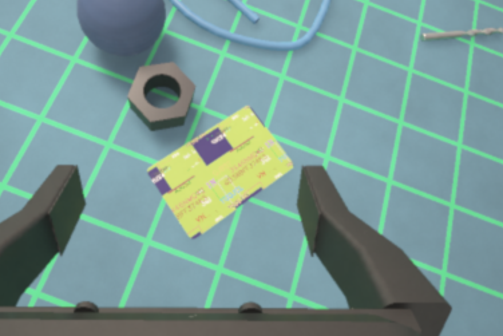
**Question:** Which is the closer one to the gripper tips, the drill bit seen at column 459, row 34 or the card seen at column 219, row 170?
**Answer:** card

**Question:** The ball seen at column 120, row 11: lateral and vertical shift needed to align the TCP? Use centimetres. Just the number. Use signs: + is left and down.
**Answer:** (+4.6, -4.2)

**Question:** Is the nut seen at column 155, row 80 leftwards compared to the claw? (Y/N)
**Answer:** Y

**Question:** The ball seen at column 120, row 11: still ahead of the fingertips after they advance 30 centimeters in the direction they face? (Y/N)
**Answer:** N

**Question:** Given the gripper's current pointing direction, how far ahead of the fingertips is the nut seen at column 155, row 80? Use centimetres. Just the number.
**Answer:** 12.1

